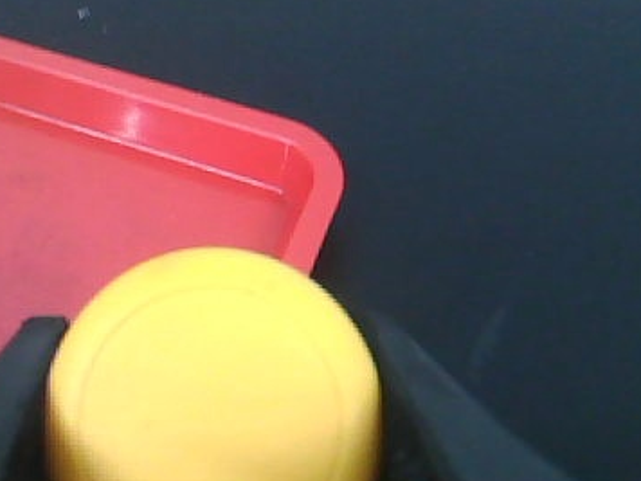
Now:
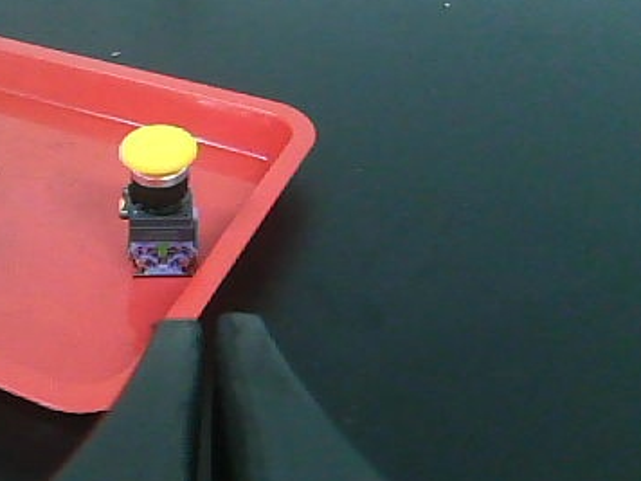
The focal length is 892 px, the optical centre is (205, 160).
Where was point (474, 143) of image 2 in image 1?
[537, 144]
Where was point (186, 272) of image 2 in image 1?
hidden
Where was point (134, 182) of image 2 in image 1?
hidden
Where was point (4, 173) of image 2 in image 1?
out of view
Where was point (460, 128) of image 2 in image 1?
[518, 120]
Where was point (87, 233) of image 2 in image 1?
hidden
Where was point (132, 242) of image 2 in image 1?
hidden
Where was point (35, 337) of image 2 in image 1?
out of view
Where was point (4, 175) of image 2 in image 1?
out of view
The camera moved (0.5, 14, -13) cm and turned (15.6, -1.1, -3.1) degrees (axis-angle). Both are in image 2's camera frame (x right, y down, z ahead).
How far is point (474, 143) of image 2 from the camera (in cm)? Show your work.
In image 1: (537, 144)
Lens distortion: small
With the camera's turn undone = (537, 144) rotated by (-15.6, 1.1, 3.1) degrees = (563, 412)
Disparity in y = 412 - 143 = 269 px
Pixels from centre = 412 - 160 = 252 px
Depth = (focal length × move down - pixels from centre × move ahead) / disparity = (892 × 14 - 252 × (-13)) / 269 = (12488 - (-3276)) / 269 = 15764 / 269 = 58.6 cm
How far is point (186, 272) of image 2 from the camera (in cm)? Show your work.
In image 1: hidden, so can't triangulate
Estimated depth ≈ 47.4 cm
